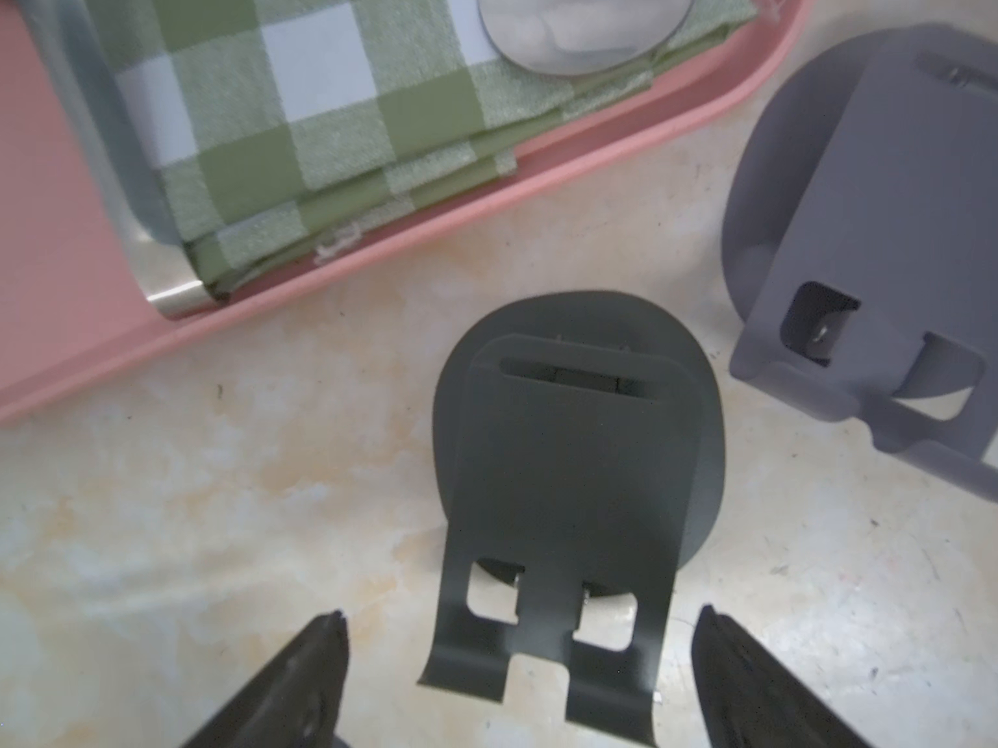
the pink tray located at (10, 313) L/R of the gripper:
Left.
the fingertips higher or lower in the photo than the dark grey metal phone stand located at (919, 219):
Lower.
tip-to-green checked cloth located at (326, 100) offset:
4.6 cm left, 9.8 cm up, 6.6 cm forward.
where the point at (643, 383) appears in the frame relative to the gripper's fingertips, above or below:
Above.
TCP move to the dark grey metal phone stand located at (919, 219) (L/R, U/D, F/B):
8.8 cm right, 7.5 cm up, 3.6 cm forward.
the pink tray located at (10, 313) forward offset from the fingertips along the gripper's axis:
7.4 cm.
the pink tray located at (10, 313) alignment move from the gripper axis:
16.2 cm left, 4.3 cm up.
